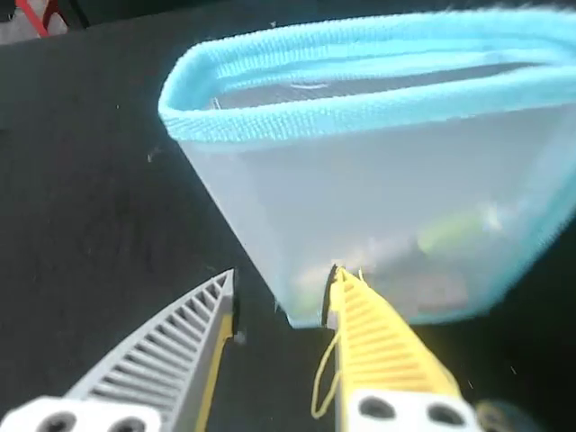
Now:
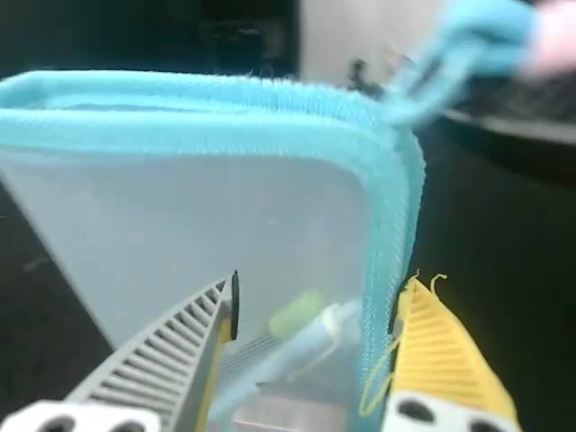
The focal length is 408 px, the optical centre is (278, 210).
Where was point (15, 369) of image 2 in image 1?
[142, 258]
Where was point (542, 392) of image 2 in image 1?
out of view
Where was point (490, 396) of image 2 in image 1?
on the gripper
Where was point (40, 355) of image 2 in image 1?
[161, 246]
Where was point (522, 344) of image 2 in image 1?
out of view
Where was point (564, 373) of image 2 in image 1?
out of view
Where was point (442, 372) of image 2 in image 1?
on the gripper
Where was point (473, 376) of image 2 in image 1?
on the gripper
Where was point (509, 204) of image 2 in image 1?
out of view
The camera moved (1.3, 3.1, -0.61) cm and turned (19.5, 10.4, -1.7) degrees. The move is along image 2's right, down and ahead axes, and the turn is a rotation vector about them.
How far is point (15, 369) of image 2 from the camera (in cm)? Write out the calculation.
Same point in image 1: (142, 258)
Lens distortion: small
With the camera's turn undone = (142, 258) rotated by (-19.5, -10.4, 1.7) degrees = (27, 417)
Shift in y = 417 − 369 = 48 px
Pixels from centre = 417 − 210 = 207 px
Depth = (focal length × move down − pixels from centre × move ahead) ÷ shift = (408 × 3.1 − 207 × (-0.61)) ÷ 48 = (1264.8 − (-126.27)) ÷ 48 = 1391.07 ÷ 48 = 29.0 cm
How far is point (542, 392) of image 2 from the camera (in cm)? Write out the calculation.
Same point in image 1: out of view, so can't triangulate
Depth by eye ≈ 26.7 cm
